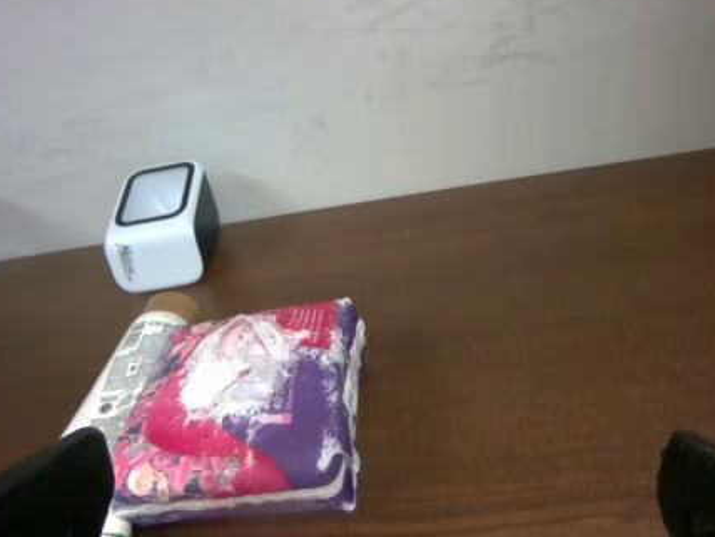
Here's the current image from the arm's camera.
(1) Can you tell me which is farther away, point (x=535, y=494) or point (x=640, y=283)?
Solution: Point (x=640, y=283)
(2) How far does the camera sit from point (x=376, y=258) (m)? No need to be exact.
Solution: ~0.51 m
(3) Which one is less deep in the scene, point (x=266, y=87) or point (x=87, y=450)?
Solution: Point (x=87, y=450)
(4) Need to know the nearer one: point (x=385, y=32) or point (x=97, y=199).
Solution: Point (x=385, y=32)
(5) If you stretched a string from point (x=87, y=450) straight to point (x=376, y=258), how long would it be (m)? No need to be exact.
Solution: ~0.43 m
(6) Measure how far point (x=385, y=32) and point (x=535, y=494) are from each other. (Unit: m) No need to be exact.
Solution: ~0.44 m
